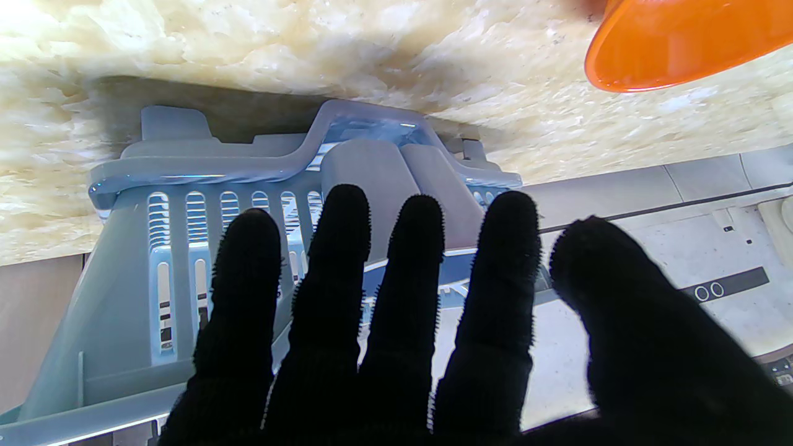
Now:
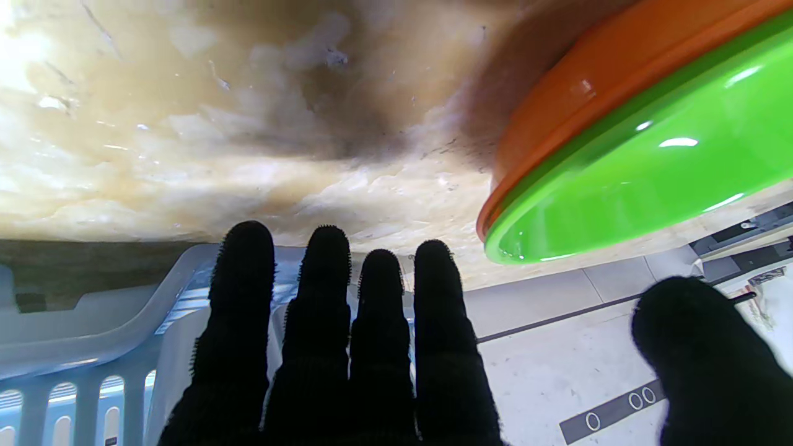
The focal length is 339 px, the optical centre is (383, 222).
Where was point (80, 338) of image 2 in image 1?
[269, 158]
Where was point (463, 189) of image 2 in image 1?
[568, 43]
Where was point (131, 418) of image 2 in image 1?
[303, 219]
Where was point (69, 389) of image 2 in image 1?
[263, 196]
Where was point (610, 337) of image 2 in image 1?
[685, 234]
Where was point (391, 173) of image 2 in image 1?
[507, 19]
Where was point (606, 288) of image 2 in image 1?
[688, 188]
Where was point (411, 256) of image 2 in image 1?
[498, 130]
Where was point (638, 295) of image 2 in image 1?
[723, 198]
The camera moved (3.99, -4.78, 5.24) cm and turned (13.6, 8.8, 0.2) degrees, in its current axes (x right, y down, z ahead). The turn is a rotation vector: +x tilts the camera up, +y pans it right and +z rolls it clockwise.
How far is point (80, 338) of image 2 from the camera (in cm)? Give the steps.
In image 1: (269, 158)
Lens distortion: small
Corrected for the turn = (269, 158) rotated by (-13.6, -8.8, -0.2) degrees = (210, 238)
Disparity in x = 210 - 80 = 130 px
Pixels from centre = 210 - 383 = -173 px
Depth = (focal length * move right - pixels from centre * move ahead) / disparity = (339 * 3.99 - (-173) * 5.24) / 130 = (1352.61 - (-906.52)) / 130 = 2259.13 / 130 = 17.4 cm
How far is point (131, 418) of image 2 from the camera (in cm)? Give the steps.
In image 1: (303, 219)
Lens distortion: small
Corrected for the turn = (303, 219) rotated by (-13.6, -8.8, -0.2) degrees = (242, 303)
Disparity in y = 303 - 418 = -115 px
Pixels from centre = 303 - 222 = 81 px
Depth = (focal length * move down - pixels from centre * move ahead) / disparity = (339 * (-4.78) - 81 * 5.24) / (-115) = (-1620.42 - 424.44) / (-115) = -2044.86 / (-115) = 17.8 cm
